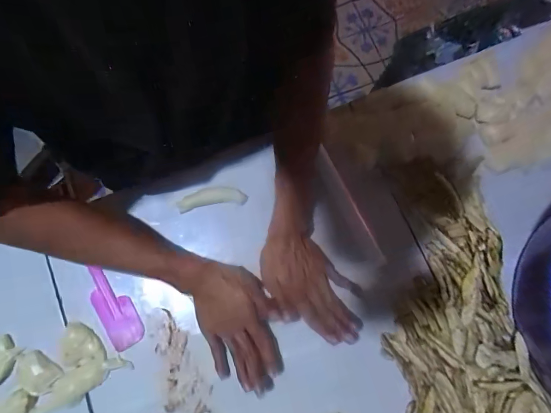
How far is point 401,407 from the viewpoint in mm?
463

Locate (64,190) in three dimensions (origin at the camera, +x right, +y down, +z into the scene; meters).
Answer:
(-0.270, -0.020, 0.455)

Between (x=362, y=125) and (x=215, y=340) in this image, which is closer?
(x=215, y=340)

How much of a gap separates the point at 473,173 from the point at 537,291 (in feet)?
0.591

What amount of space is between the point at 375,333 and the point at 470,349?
0.116 metres

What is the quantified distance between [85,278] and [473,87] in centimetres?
63.6

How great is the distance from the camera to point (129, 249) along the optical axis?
473mm

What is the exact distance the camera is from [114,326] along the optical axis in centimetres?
48.2

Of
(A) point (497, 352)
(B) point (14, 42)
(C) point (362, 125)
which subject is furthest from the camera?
(C) point (362, 125)

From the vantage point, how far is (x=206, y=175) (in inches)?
20.81

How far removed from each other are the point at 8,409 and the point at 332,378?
41.1 cm

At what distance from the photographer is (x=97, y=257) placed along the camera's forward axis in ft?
1.473

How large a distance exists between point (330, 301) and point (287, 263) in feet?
0.257

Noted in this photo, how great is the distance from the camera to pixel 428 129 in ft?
1.778

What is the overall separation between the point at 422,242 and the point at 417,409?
0.220 m

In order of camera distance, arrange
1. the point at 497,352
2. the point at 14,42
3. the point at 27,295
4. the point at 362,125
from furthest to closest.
the point at 27,295 → the point at 362,125 → the point at 497,352 → the point at 14,42

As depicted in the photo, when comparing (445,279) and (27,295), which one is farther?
(27,295)

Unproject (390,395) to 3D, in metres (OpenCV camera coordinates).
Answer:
(0.150, 0.247, 0.467)

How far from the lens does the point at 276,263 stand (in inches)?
18.35

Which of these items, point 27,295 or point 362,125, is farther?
point 27,295

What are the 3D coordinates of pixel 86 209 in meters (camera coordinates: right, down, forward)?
(-0.248, 0.005, 0.467)

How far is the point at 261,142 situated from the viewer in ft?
1.675

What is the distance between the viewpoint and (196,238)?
505mm
